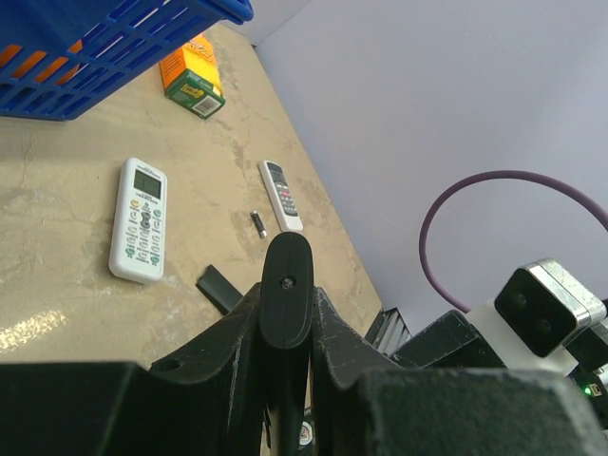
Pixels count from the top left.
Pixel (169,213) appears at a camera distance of 41.8cm.
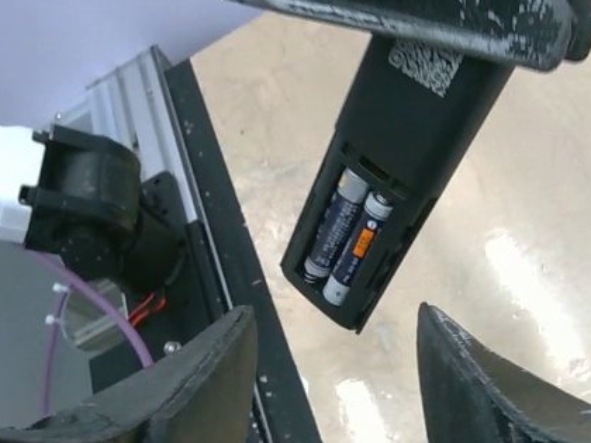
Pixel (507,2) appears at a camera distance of 11.9cm.
